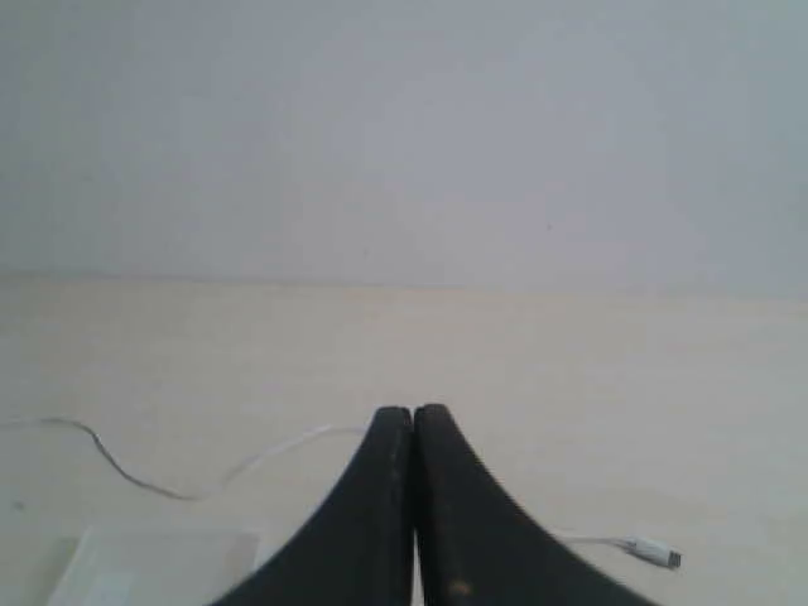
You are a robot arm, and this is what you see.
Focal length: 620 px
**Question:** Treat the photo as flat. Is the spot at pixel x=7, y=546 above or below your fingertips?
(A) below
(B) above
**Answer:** A

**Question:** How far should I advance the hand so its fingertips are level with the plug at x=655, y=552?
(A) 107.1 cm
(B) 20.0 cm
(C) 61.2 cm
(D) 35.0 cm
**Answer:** B

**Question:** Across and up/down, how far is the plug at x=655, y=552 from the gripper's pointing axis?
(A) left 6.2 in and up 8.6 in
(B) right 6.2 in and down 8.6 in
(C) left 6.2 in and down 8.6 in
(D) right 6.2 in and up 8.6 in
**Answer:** B

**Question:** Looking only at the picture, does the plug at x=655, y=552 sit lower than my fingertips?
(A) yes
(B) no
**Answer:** A

